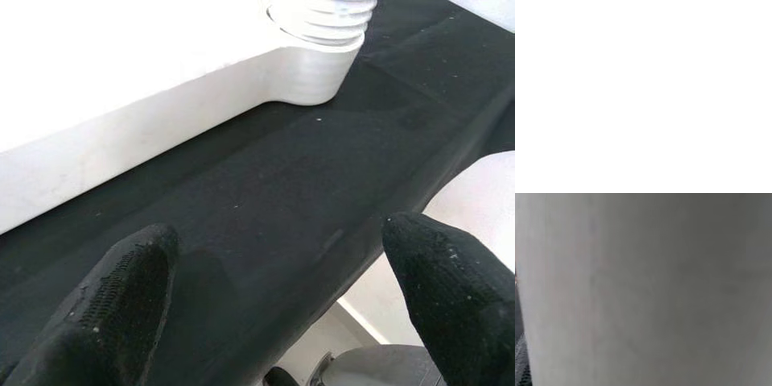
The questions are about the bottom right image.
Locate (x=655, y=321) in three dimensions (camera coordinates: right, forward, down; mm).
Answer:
(2, 45, 5)

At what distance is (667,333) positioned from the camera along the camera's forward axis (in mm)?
46

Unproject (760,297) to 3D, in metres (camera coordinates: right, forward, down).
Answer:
(0.016, 0.046, 0.001)

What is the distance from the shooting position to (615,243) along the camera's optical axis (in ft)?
0.135

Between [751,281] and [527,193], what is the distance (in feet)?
0.112

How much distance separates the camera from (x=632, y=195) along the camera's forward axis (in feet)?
0.126

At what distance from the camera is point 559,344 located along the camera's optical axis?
0.051 metres

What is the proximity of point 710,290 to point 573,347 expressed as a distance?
0.023 meters

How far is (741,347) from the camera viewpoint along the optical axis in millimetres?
49

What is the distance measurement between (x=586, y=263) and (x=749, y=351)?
2.8 centimetres

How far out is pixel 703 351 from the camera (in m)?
0.048

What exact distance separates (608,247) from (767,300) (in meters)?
0.024

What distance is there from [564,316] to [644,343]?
0.043 feet

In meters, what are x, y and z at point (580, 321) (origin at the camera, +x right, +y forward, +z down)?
(-0.010, 0.047, 0.005)

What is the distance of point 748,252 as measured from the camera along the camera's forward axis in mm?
43

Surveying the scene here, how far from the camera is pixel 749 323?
0.048 meters

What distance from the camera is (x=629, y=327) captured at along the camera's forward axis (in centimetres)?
4.6

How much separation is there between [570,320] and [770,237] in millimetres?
31
